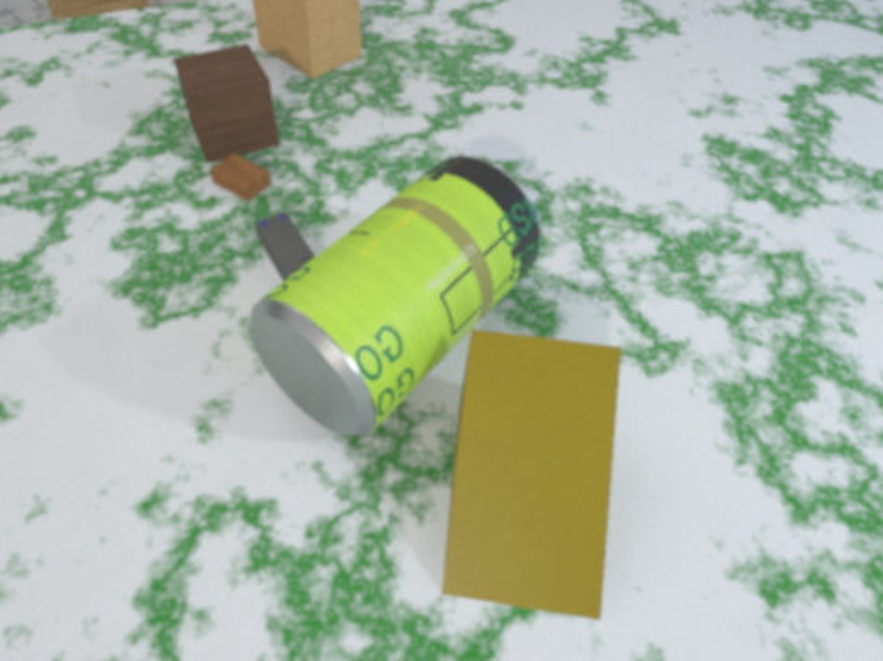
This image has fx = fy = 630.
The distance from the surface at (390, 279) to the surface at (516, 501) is 3.6 inches.
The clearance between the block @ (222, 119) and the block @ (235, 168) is 0.4 inches.
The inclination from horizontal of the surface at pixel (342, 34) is 90 degrees.
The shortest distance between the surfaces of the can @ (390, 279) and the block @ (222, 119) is 4.7 inches.
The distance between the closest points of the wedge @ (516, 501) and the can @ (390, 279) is 0.3 inches.
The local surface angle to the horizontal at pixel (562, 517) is 32 degrees.
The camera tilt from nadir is 39 degrees.
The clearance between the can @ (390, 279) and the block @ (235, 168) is 3.8 inches.
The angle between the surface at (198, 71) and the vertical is 90 degrees.
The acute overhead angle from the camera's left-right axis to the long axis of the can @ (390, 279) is 53 degrees.
